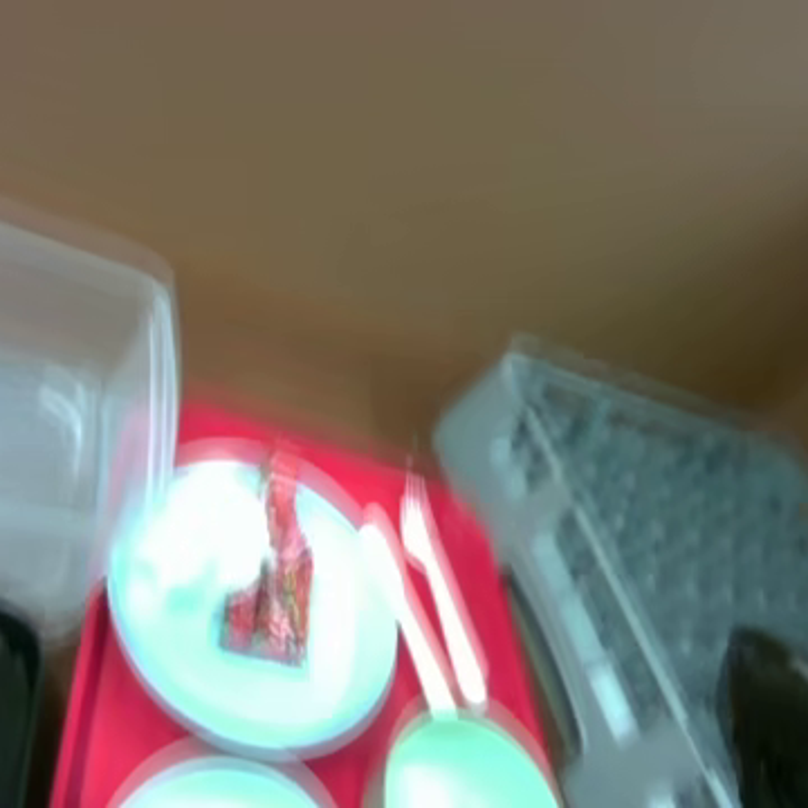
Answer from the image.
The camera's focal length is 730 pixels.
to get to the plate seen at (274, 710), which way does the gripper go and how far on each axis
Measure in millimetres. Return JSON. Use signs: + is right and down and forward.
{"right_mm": -53, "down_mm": 253, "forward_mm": 214}
